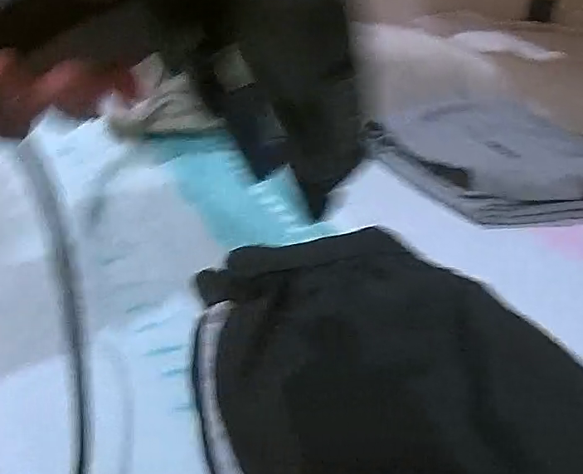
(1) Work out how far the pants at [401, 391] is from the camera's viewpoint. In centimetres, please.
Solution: Approximately 30.3 centimeters
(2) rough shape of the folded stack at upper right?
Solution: Flat and roughly rectangular
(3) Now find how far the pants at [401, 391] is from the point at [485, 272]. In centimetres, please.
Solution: Approximately 17.2 centimeters
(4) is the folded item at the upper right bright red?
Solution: No, the folded item at the upper right is grey.
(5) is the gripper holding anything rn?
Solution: No, the gripper doesn't appear to be holding anything.
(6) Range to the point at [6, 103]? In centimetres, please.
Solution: Approximately 15.5 centimeters
